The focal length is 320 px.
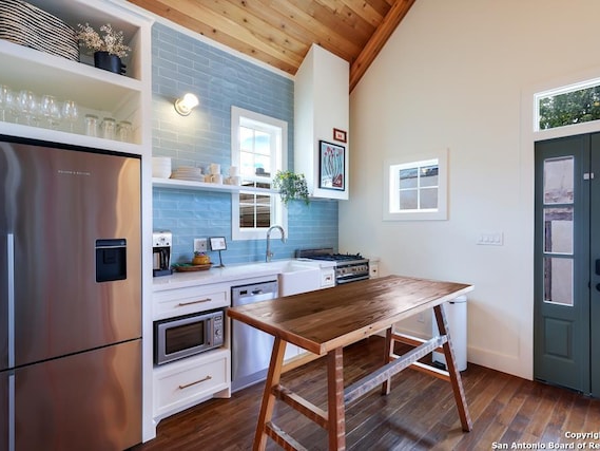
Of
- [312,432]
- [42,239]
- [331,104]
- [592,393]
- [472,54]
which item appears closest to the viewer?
[42,239]

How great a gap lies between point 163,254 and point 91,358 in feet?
3.21

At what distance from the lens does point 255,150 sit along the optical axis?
3664mm

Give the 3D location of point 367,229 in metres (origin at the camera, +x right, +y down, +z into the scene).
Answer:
(0.88, 0.05, 4.16)

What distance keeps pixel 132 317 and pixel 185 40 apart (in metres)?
2.49

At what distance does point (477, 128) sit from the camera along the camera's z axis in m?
3.21

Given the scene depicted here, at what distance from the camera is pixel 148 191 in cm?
207

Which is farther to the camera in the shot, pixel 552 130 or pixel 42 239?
pixel 552 130

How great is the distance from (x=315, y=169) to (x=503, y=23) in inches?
89.3

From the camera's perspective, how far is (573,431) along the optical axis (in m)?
2.13

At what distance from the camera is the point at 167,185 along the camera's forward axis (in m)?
2.67

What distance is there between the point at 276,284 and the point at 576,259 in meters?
2.55

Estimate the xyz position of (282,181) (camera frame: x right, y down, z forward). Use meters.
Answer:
(-0.20, -0.50, 3.55)

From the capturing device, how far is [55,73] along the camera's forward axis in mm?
1871

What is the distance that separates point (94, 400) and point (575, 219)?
3.73 m

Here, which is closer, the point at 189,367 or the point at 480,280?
the point at 189,367

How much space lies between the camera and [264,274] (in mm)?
2800

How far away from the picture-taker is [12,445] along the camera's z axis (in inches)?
61.9

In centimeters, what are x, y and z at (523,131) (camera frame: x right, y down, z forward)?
(203, -85, 290)

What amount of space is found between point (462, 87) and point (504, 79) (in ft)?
1.26

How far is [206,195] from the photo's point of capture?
3.10 metres

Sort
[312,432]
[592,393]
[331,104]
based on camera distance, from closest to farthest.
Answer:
1. [312,432]
2. [592,393]
3. [331,104]
